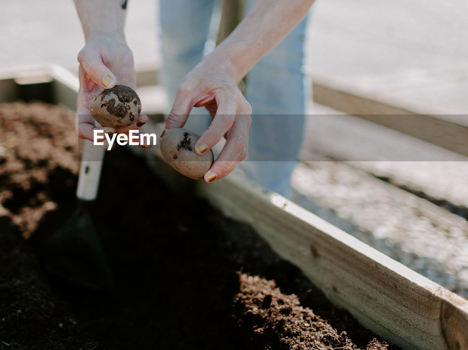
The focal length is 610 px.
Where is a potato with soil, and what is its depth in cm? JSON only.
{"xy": [185, 153], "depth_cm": 77.5}
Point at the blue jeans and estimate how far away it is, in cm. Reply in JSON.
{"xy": [262, 82], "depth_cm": 112.6}
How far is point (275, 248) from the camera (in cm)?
93.6
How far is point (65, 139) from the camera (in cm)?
134.8
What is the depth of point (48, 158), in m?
1.264
